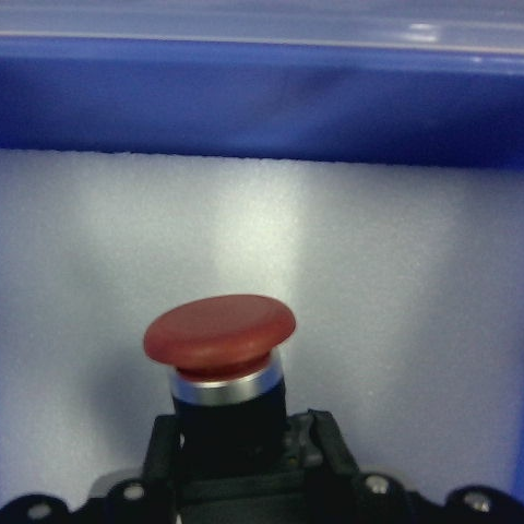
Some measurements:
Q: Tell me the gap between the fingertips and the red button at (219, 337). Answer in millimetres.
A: 45 millimetres
